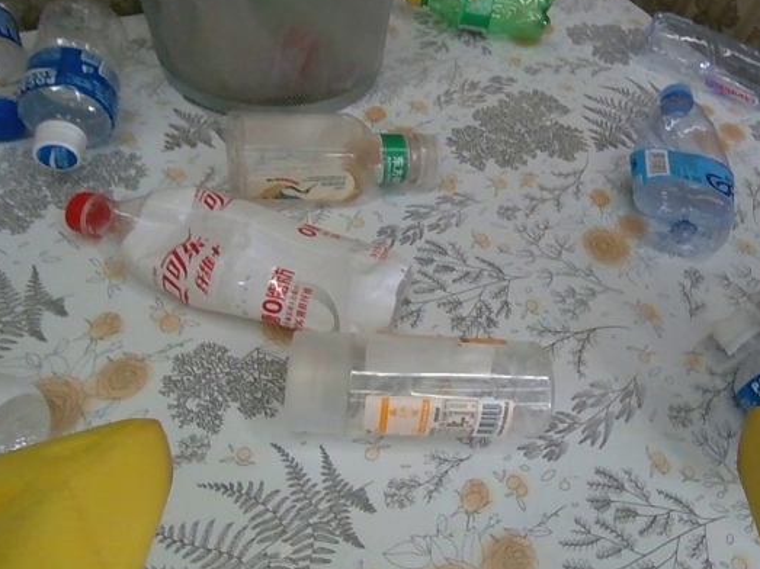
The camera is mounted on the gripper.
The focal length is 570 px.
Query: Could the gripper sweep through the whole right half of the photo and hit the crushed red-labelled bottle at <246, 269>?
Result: no
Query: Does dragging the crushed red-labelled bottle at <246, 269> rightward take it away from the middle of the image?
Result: no
